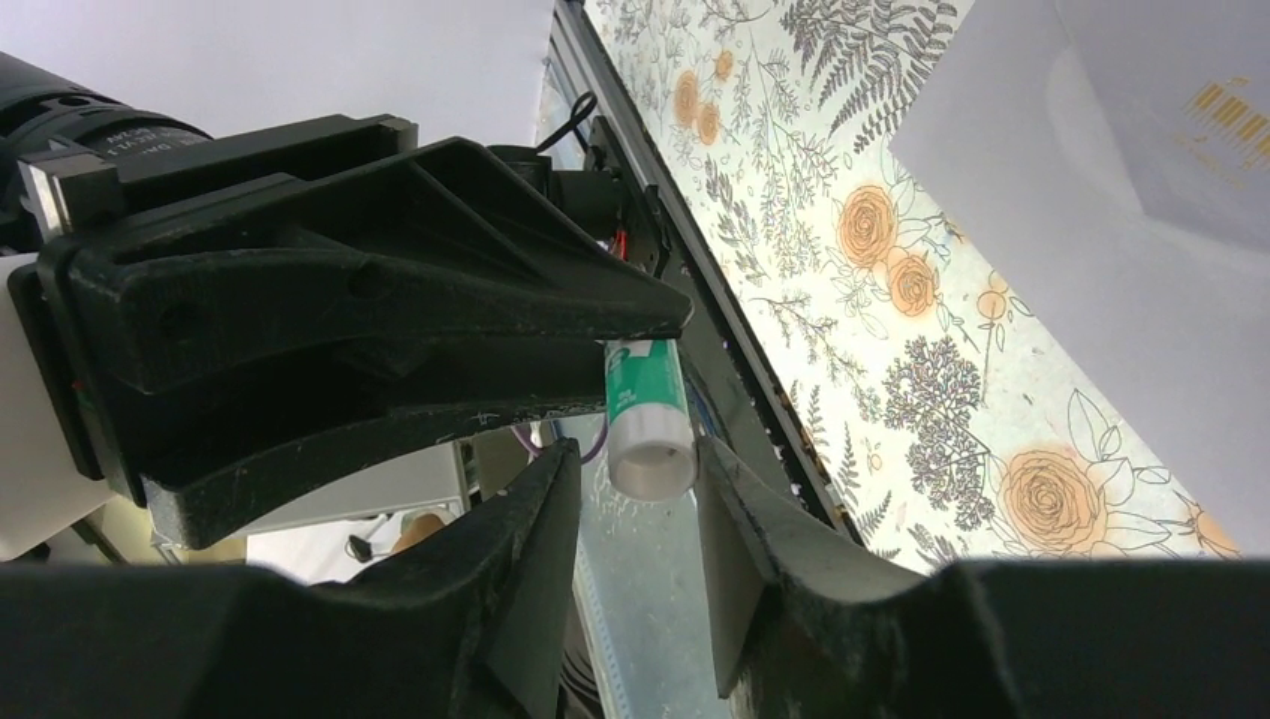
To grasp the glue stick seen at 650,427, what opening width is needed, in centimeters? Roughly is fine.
2 centimeters.
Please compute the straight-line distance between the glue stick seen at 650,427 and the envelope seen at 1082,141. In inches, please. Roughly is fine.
7 inches.
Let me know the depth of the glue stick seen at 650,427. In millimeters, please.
140 millimeters.
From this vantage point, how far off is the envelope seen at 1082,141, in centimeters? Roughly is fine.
22 centimeters.
